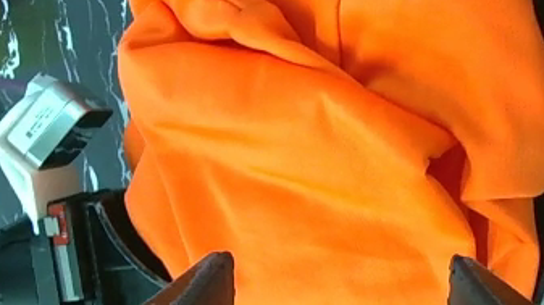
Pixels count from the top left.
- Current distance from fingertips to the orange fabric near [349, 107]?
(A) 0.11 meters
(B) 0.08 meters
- (B)
